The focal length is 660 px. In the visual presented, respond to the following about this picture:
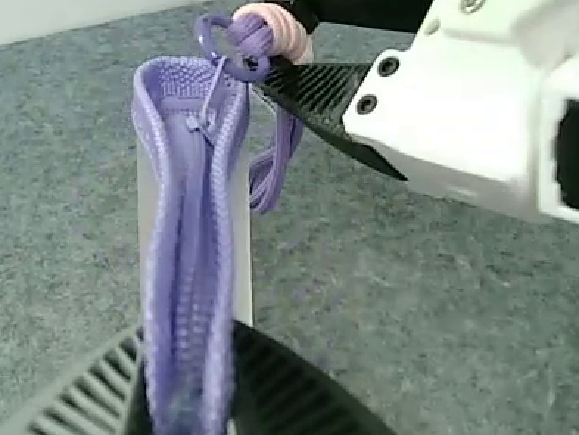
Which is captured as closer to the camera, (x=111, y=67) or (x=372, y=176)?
(x=372, y=176)

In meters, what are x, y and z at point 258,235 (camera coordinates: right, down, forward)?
(-0.018, 0.011, 0.397)

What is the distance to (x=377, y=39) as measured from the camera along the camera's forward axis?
0.53 m

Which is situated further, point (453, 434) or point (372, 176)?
point (372, 176)

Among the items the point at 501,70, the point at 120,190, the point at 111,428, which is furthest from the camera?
the point at 120,190

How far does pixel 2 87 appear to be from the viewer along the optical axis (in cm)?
46.1

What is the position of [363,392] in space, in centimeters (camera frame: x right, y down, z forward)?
(3.7, 8.8, 34.0)

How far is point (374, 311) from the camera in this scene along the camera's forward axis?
1.218 ft

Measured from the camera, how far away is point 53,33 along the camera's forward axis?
1.650ft

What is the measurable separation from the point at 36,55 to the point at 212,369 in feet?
1.44

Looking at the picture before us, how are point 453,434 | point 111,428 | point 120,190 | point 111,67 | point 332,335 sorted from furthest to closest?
point 111,67, point 120,190, point 332,335, point 453,434, point 111,428

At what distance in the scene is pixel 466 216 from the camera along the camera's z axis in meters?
0.42

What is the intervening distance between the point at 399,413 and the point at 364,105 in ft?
0.65

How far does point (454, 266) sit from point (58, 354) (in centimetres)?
22.7

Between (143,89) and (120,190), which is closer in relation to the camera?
(143,89)

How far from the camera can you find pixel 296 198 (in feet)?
1.37

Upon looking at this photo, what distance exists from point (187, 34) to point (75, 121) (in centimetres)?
12.2

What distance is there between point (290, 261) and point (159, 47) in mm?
216

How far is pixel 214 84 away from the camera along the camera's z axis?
168mm

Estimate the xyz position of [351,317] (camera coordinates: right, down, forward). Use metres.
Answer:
(0.034, 0.055, 0.368)

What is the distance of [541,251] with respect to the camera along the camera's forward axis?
408 millimetres

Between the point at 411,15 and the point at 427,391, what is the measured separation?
206 millimetres

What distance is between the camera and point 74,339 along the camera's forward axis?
1.127 feet
